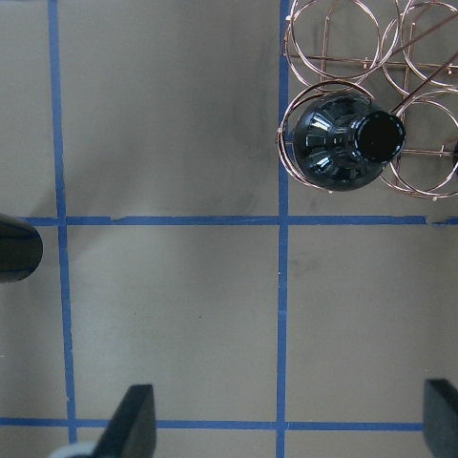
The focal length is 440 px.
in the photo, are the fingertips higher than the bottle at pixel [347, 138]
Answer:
No.
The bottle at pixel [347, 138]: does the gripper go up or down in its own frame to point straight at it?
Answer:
In the end effector's frame, pointing straight at the bottle at pixel [347, 138] requires the gripper to move up.
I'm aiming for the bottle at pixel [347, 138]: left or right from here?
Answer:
The side of the gripper that the bottle at pixel [347, 138] is on is the right.
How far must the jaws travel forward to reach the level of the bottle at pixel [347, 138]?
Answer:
The forward distance from the fingertips along the tool axis to the bottle at pixel [347, 138] is 8.4 cm.
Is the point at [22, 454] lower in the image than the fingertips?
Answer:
Yes.
